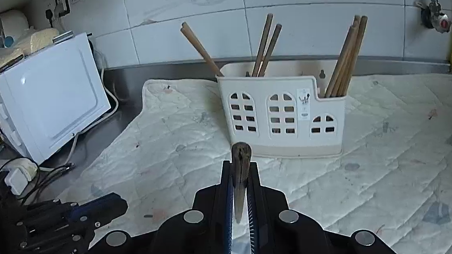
**Suppose the quilted cloth @ (413, 177) gets bumped rightward in the photo. Does that move it toward the centre?**
no

**After the wrist spins the camera 360 degrees about its viewing axis, where does the quilted cloth @ (413, 177) appear, left or right?**
right

**To bring the white microwave @ (42, 100) to the middle of the view, should the viewport pan left or right?**
left

